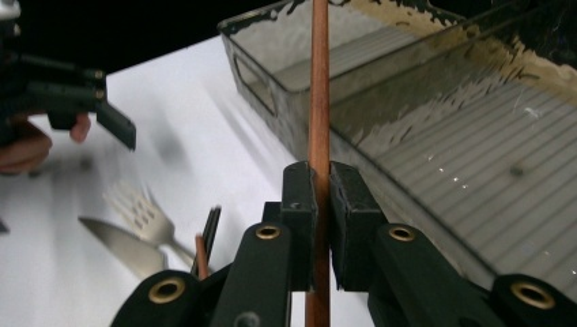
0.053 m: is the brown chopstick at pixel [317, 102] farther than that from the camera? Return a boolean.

True

